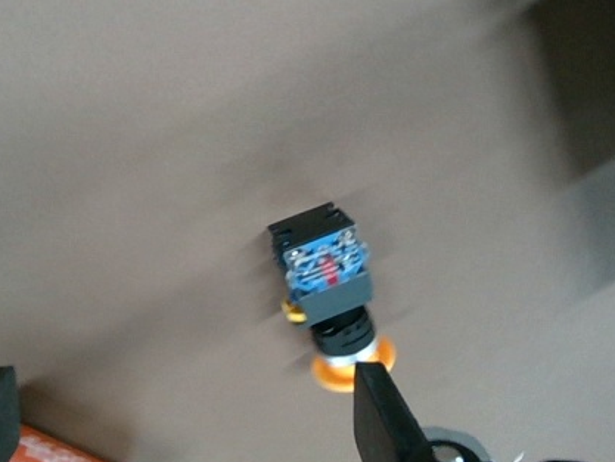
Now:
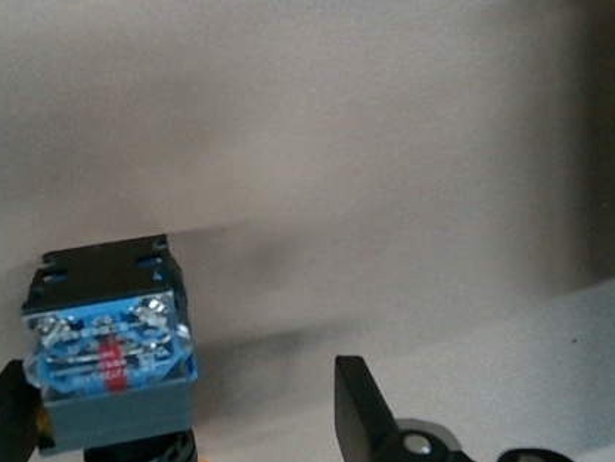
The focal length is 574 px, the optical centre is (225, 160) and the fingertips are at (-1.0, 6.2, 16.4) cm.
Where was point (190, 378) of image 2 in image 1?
[370, 270]
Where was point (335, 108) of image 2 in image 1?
[413, 109]
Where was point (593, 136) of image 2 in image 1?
[559, 91]
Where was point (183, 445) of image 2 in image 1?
[367, 314]
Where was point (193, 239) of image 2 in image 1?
[348, 200]
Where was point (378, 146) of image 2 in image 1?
[440, 125]
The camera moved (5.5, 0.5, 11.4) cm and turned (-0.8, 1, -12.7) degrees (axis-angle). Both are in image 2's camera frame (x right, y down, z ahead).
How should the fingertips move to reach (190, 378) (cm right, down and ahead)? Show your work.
Same point in image 1: (370, 270)
Lens distortion: small
Corrected for the turn = (370, 270) rotated by (0.8, -1, 12.7) degrees = (332, 289)
Shift in x = 332 - 190 = 142 px
Pixels from centre = 332 - 225 = 107 px
Depth = (focal length · move right - pixels from centre · move ahead) / shift = (574 · 5.5 - 107 · 11.4) / 142 = (3157 - 1219.8) / 142 = 1937.2 / 142 = 13.6 cm
Right of the camera = (x - centre x) · depth / focal length = (190 - 225) · 13.6 / 574 = -0.8 cm
Down from the camera = (y - centre y) · depth / focal length = (378 - 160) · 13.6 / 574 = 5.2 cm
From the fingertips = (right, down, depth) - fingertips = (-0.8, 5.2, 13.6) - (-1.0, 6.2, 16.4) = (0.2, -1.0, -2.8) cm
If I closed now, would that point be between the fingertips? maybe
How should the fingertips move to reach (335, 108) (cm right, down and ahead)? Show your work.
Same point in image 1: (413, 109)
Lens distortion: small
Corrected for the turn = (413, 109) rotated by (0.8, -1, 12.7) degrees = (410, 143)
Shift in x = 410 - 335 = 75 px
Pixels from centre = 410 - 225 = 185 px
Depth = (focal length · move right - pixels from centre · move ahead) / shift = (574 · 5.5 - 185 · 11.4) / 75 = (3157 - 2109) / 75 = 1048 / 75 = 14.0 cm
Right of the camera = (x - centre x) · depth / focal length = (335 - 225) · 14.0 / 574 = 2.7 cm
Down from the camera = (y - centre y) · depth / focal length = (108 - 160) · 14.0 / 574 = -1.3 cm
From the fingertips = (right, down, depth) - fingertips = (2.7, -1.3, 14.0) - (-1.0, 6.2, 16.4) = (3.7, -7.5, -2.4) cm
If I closed now, would that point be between the fingertips? no
